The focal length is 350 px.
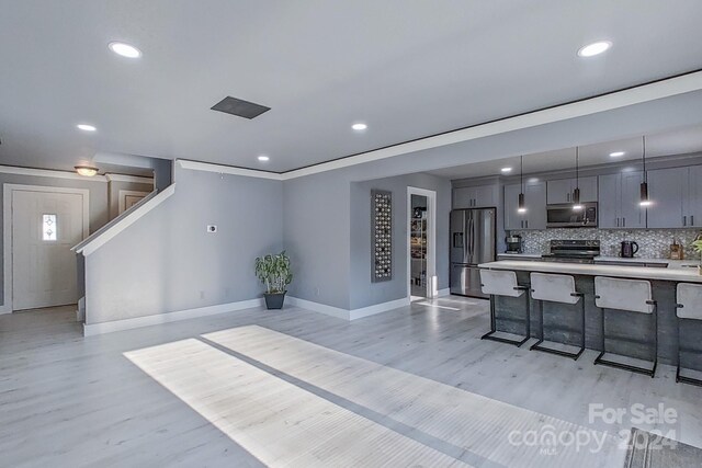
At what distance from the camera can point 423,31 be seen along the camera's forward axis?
2.01 meters

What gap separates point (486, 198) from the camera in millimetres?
7250

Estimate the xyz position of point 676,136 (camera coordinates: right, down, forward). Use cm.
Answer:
(405, -121, 435)

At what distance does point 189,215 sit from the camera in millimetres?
5602

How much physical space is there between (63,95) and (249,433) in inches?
122

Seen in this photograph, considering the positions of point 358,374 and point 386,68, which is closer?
point 386,68

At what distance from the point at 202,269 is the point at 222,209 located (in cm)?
104

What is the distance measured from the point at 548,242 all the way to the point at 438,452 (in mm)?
6029

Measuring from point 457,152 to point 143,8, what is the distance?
3135mm

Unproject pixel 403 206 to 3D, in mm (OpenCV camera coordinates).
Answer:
(958, -504, 6434)

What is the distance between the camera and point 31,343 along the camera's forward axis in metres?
4.34

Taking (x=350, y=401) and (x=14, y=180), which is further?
(x=14, y=180)

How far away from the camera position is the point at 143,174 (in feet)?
22.4

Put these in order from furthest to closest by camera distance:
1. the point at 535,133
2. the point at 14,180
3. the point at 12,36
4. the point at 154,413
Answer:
the point at 14,180 > the point at 535,133 > the point at 154,413 > the point at 12,36

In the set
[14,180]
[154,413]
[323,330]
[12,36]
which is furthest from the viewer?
[14,180]

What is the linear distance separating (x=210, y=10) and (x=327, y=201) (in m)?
4.03

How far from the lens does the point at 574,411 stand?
265 centimetres

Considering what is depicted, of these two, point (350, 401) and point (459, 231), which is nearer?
point (350, 401)

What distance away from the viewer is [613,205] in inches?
235

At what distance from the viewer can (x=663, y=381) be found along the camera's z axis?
3.14 metres

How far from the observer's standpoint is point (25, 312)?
19.7 feet

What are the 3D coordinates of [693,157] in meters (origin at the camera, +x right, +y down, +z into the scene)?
(5.20, -1.16, 5.30)

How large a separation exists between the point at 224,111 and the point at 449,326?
4.05 m
